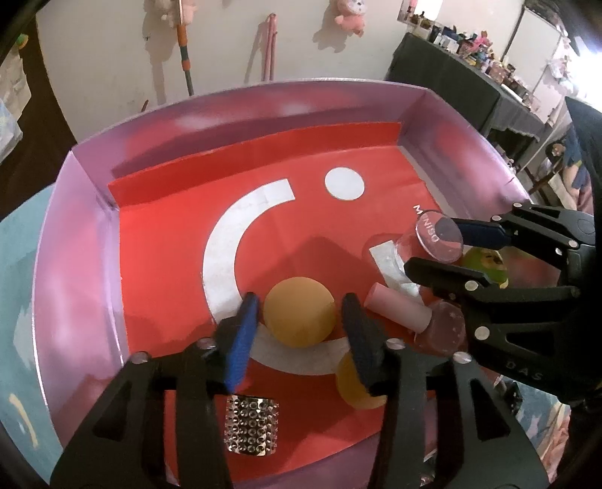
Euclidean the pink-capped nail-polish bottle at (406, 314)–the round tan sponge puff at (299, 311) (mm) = 63
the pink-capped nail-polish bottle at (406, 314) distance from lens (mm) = 119
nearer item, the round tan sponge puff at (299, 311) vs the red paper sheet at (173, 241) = round tan sponge puff
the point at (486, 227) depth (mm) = 112
